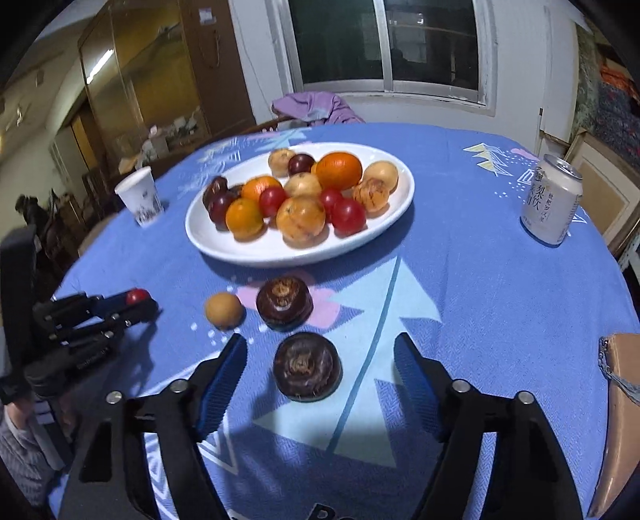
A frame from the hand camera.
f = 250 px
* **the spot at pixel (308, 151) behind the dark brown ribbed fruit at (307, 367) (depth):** 20.8cm
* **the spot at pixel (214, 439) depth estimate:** 12.2cm
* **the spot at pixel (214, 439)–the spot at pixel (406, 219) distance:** 25.7cm
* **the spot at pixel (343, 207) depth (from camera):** 20.4cm
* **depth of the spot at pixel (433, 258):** 20.1cm
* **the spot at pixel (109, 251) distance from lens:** 30.0cm
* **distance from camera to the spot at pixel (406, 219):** 24.2cm
